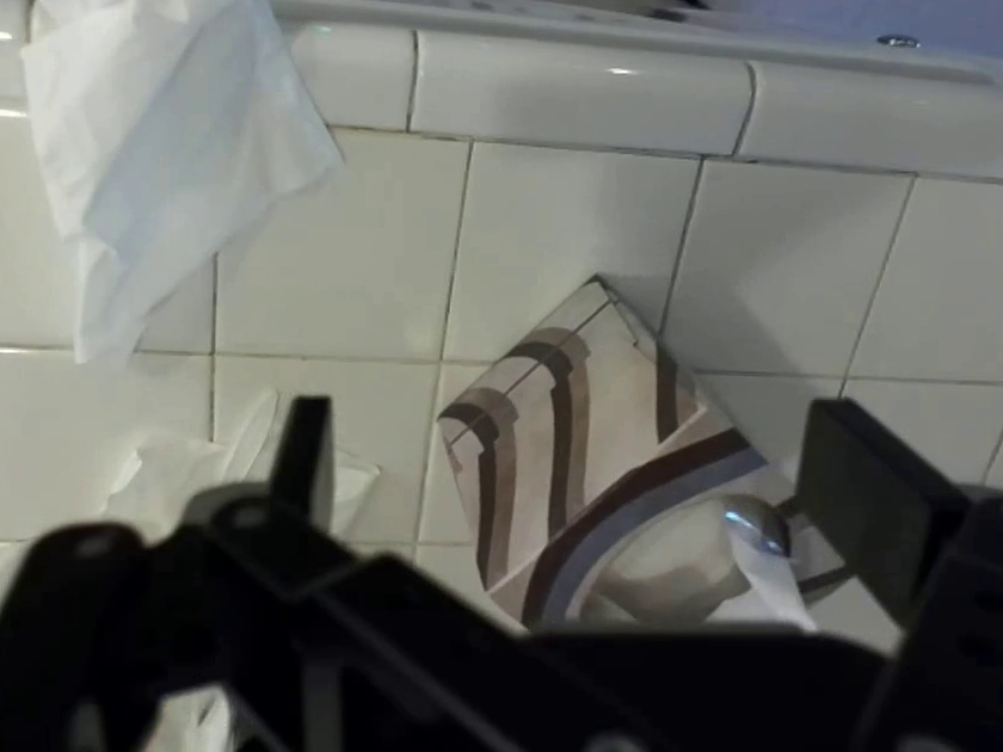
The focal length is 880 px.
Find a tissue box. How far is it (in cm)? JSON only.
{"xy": [591, 444], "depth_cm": 34.3}
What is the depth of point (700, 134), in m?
0.404
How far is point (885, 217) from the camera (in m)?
0.435
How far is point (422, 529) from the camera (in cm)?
48.2
